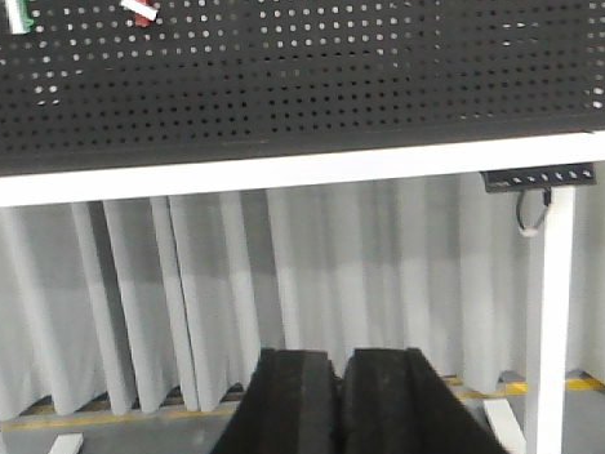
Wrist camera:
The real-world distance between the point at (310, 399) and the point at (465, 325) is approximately 1.59 m.
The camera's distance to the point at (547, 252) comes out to 1.06 m.
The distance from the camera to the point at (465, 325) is 1.62 m.
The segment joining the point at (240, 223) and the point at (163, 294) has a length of 0.28 m.
